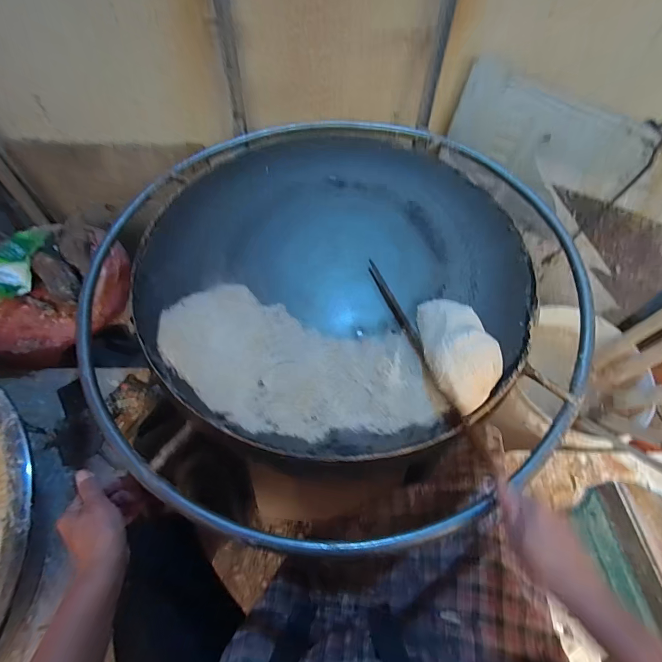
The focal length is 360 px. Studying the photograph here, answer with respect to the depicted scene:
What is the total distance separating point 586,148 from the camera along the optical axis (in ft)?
2.46

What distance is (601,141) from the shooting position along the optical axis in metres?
0.73

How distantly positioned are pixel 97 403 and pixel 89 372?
5.6cm

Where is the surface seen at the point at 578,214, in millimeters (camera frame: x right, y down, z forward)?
(559, -263, 809)

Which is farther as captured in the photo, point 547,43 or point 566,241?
point 547,43

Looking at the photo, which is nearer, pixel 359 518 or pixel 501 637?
pixel 501 637

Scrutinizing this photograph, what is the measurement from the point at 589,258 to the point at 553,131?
0.29 metres

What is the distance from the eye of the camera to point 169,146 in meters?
0.96

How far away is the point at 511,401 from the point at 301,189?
1.845 feet

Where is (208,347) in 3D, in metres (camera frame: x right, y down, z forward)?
(-0.171, 0.023, 0.500)

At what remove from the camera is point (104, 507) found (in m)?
0.40

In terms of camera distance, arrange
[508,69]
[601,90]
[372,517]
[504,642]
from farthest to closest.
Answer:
[601,90] > [508,69] > [372,517] > [504,642]

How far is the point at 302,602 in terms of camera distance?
513 millimetres

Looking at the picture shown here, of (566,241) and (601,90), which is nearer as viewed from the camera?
(566,241)

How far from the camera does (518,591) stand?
1.417 ft

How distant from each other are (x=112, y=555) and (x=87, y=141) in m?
1.02

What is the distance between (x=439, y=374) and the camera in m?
0.44

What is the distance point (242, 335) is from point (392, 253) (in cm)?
27.8

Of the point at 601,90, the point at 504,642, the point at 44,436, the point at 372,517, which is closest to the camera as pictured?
the point at 504,642

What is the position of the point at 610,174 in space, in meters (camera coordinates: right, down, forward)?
(0.577, -0.323, 0.740)

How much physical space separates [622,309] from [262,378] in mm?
867

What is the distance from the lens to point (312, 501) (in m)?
1.32

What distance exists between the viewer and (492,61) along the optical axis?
0.76 meters
